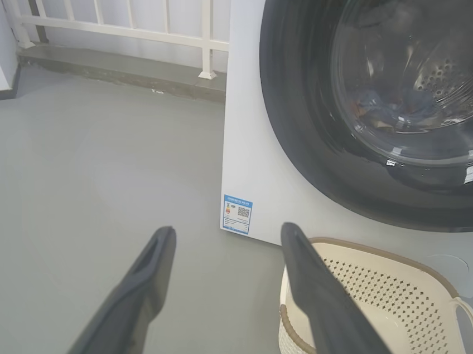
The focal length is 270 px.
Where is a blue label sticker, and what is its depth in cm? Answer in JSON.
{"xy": [237, 215], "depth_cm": 62.4}
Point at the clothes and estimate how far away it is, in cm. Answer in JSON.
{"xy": [392, 108], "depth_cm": 44.1}
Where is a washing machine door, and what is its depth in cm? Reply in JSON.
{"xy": [303, 127], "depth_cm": 41.9}
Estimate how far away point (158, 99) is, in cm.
129.7
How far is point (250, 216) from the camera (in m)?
0.61
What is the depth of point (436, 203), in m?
0.41
